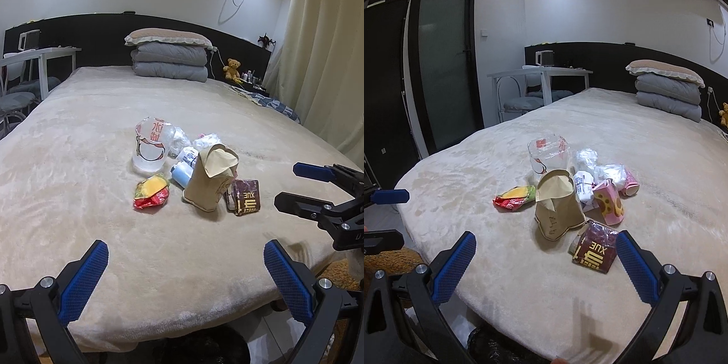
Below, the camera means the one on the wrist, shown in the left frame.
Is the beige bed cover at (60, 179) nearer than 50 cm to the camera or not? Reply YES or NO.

YES

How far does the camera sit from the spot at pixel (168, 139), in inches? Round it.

Maybe 12 in.

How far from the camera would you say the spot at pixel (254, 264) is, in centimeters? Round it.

The spot at pixel (254, 264) sits about 24 cm away.

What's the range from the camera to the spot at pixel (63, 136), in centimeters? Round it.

Somewhere near 35 cm.

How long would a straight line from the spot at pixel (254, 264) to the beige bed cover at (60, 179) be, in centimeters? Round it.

My estimate is 32 cm.

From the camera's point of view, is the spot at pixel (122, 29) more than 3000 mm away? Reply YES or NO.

NO

